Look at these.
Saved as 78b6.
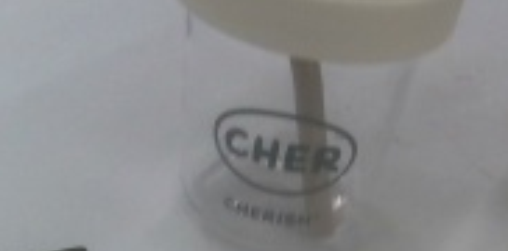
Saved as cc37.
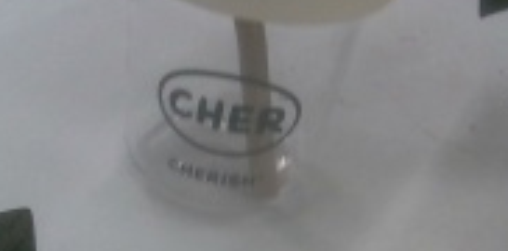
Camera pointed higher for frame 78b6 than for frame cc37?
yes

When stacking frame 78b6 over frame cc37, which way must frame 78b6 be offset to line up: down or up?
up

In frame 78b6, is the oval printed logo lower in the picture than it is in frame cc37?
yes

